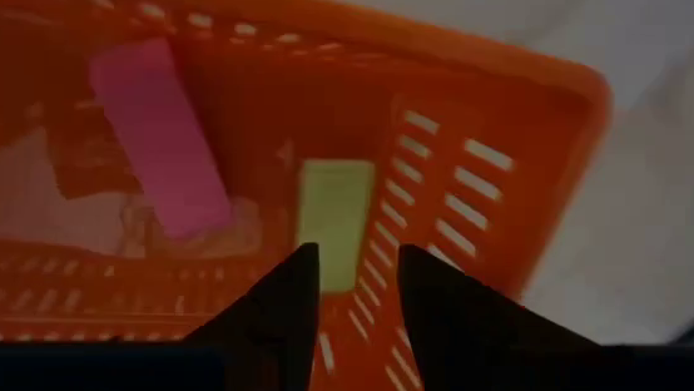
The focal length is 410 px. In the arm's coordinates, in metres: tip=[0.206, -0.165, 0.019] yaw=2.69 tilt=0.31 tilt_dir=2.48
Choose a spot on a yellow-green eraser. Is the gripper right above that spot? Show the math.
Yellow-green eraser: pixel (335, 207)
Going straight down, the gripper lands at: (336, 224)
Error right in the picture: about 0.000 m
Error up in the picture: about 0.007 m
Picture right, in the arm's axes = (cos(yaw), sin(yaw)) = (cos(2.69), sin(2.69)) = (-0.900, 0.436)
Picture up, in the arm's axes = (-sin(yaw), cos(yaw)) = (-0.436, -0.900)
Move = error right * picture right + error up * picture up = 0.000 * (-0.900, 0.436) + 0.007 * (-0.436, -0.900) = (-0.003, -0.006) m
Goal = tip + move = (0.206, -0.165) + (-0.003, -0.006) = (0.203, -0.171) m
Length of the move = sqrt((-0.003)^2 + (-0.006)^2) = 0.007 m
Lined up (within 0.02 m)? 0.007 < 0.02, so yes
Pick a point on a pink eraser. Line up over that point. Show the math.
Pink eraser: pixel (159, 134)
Going straight down, the gripper lands at: (336, 224)
Error right in the picture: about -0.048 m
Error up in the picture: about 0.033 m
Picture right, in the arm's axes = (cos(yaw), sin(yaw)) = (cos(2.69), sin(2.69)) = (-0.900, 0.436)
Picture up, in the arm's axes = (-sin(yaw), cos(yaw)) = (-0.436, -0.900)
Move = error right * picture right + error up * picture up = -0.048 * (-0.900, 0.436) + 0.033 * (-0.436, -0.900) = (0.029, -0.051) m
Goal = tip + move = (0.206, -0.165) + (0.029, -0.051) = (0.235, -0.216) m
Length of the move = sqrt(0.029^2 + (-0.051)^2) = 0.059 m
Already lined up (within 0.02 m)? 0.059 >= 0.02, so no
